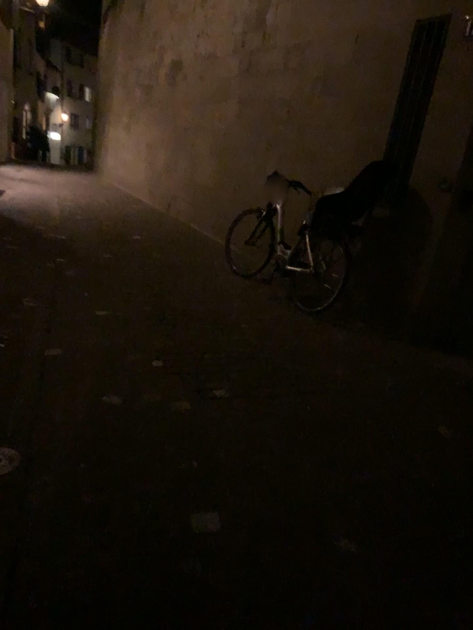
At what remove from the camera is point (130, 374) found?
302 centimetres

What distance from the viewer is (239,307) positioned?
434cm

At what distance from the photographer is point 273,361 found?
3396mm

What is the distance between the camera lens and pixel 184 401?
2799mm

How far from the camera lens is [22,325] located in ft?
11.5

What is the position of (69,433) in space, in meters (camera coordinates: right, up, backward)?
(-0.75, -0.57, -2.38)

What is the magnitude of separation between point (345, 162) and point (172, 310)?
6.96 feet

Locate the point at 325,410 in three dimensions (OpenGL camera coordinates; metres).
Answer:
(0.48, -0.56, -2.84)

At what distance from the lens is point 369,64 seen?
4.42m

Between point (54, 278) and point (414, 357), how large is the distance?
9.90ft

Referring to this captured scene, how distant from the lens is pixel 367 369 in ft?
11.3

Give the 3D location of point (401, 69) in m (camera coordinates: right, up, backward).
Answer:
(1.34, 1.93, -4.23)

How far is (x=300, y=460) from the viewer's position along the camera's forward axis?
2.37 meters

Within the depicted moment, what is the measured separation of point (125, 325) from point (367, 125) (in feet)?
8.86

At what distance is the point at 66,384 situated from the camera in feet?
9.22

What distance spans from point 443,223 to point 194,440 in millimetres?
2475
